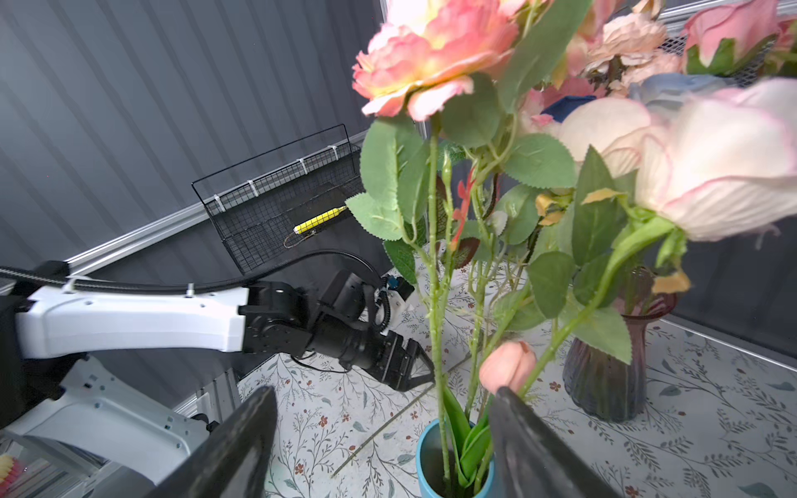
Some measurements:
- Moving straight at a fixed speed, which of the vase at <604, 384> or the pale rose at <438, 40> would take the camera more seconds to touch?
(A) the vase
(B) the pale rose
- A
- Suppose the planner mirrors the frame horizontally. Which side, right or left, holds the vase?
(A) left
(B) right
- A
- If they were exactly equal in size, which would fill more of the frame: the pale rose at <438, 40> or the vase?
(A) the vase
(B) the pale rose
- B
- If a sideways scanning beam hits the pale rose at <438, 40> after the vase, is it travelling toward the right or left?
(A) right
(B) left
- B
